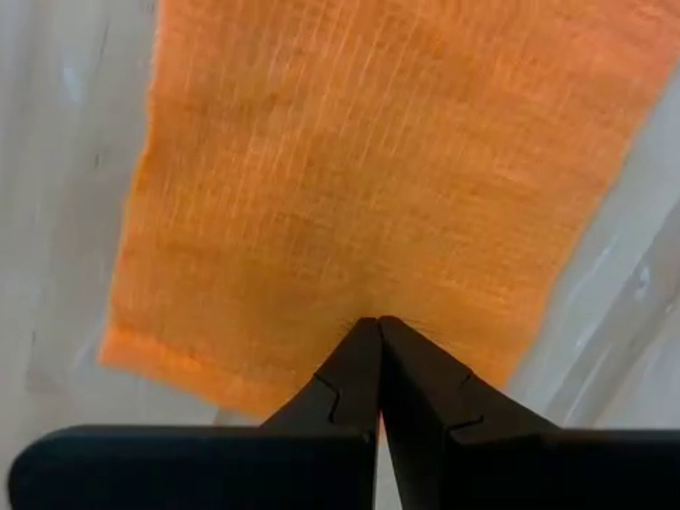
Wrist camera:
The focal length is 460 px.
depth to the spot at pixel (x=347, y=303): 11.1 centimetres.
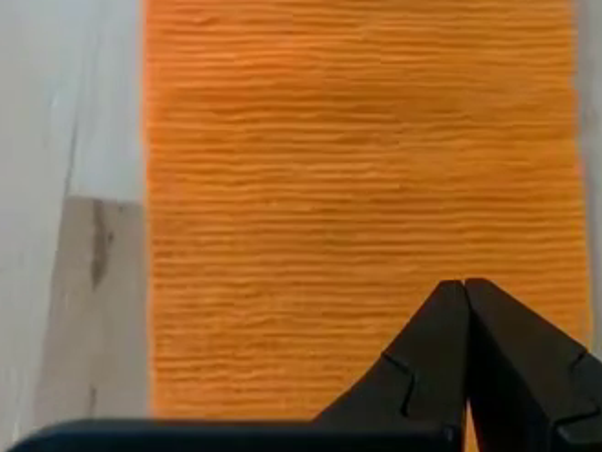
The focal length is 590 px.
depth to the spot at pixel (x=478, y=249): 12.7 centimetres.
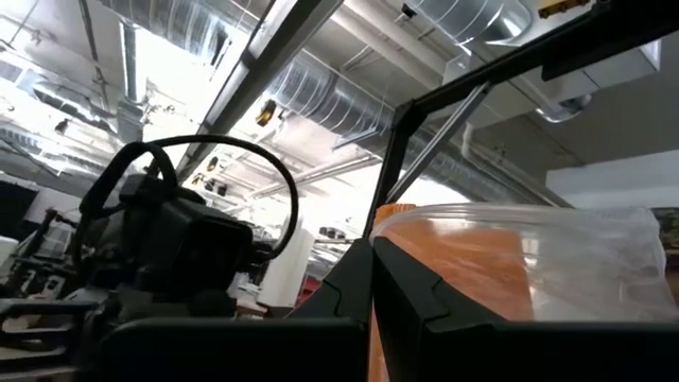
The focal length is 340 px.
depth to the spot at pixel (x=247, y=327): 3.5 centimetres.
